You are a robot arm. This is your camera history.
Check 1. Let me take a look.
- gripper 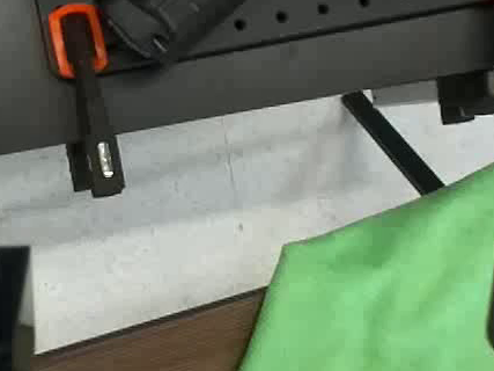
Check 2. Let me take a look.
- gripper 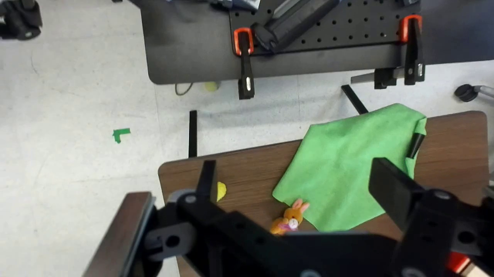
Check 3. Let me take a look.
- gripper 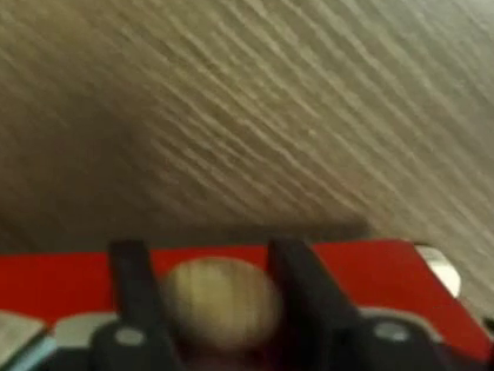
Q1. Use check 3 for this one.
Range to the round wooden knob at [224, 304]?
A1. about 154 mm

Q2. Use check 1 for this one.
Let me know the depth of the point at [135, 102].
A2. about 525 mm

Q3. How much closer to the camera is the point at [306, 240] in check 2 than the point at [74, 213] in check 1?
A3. 1182 mm

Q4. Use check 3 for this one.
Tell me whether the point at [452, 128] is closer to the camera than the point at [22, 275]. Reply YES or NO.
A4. NO

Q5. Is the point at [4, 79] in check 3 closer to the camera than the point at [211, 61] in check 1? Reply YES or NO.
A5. YES

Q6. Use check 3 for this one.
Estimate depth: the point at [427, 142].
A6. about 227 mm

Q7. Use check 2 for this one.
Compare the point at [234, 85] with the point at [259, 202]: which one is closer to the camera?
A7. the point at [259, 202]

